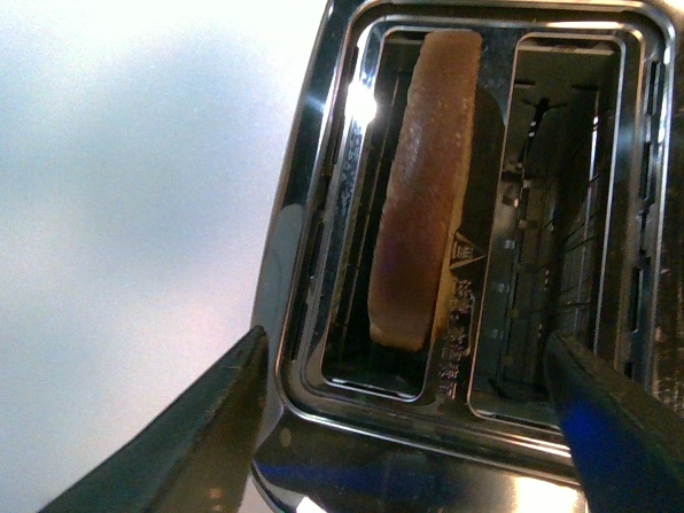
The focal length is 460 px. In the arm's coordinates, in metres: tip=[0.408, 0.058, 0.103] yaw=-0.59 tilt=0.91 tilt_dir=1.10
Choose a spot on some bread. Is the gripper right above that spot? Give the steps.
Bread: at (428, 177)
Spot straight below the gripper: (417, 378)
Offset right in the picture ≈ 0.007 m
Offset up in the picture ≈ 0.055 m
Picture right, in the arm's axes = (cos(yaw), sin(yaw)) = (cos(-0.59), sin(-0.59)) = (0.831, -0.556)
Picture up, in the arm's axes = (-sin(yaw), cos(yaw)) = (0.556, 0.831)
Move = offset right · picture right + offset up · picture up = 0.007 · (0.831, -0.556) + 0.055 · (0.556, 0.831) = (0.036, 0.042) m
New position = tip + move = (0.408, 0.058) + (0.036, 0.042) = (0.444, 0.100) m
Length of the move = √(0.036² + 0.042²) = 0.055 m
Lined up (within 0.02 m)? 0.055 ≥ 0.02, so no
